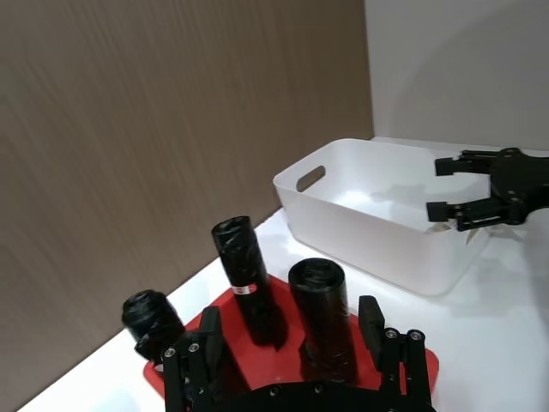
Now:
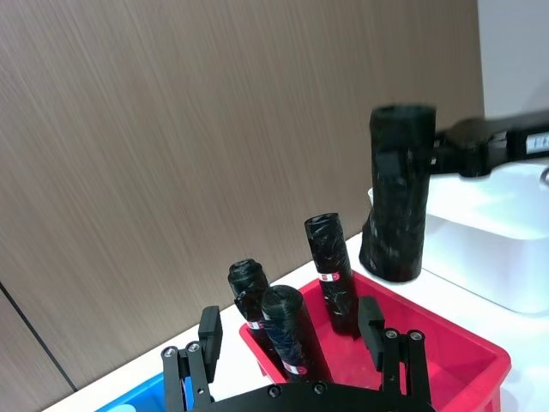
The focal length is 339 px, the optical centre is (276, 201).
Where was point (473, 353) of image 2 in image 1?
hidden
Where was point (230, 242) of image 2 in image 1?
[118, 254]
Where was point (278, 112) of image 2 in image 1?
[164, 93]
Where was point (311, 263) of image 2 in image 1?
[216, 260]
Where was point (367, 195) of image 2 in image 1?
[269, 180]
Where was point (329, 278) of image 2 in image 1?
[246, 291]
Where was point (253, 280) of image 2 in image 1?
[157, 317]
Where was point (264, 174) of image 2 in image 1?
[154, 168]
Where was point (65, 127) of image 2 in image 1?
out of view
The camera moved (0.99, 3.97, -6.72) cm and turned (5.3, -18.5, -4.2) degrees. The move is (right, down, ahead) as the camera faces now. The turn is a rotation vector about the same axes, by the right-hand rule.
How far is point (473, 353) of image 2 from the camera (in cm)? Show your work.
Same point in image 1: hidden, so can't triangulate
Depth ≈ 31.7 cm
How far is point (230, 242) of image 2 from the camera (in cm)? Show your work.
Same point in image 1: (118, 254)
Lens distortion: small
Without the rotation = (118, 254) rotated by (-5.3, 18.5, 4.2) degrees = (232, 273)
Parallax in y = 273 - 242 = 31 px
Pixels from centre = 273 - 201 = 72 px
Depth = (focal length × move down - pixels from centre × move ahead) / parallax = (339 × 3.97 - 72 × (-6.72)) / 31 = (1345.83 - (-483.84)) / 31 = 1829.67 / 31 = 59.0 cm
